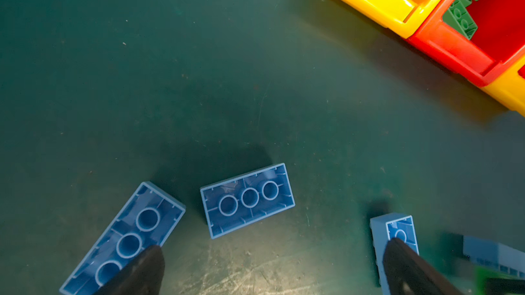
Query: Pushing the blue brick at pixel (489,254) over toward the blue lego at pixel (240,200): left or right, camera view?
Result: Left.
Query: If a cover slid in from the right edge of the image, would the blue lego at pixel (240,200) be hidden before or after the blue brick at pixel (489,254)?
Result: After.
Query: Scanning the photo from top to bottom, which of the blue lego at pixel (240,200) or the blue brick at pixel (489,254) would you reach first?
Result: The blue lego.
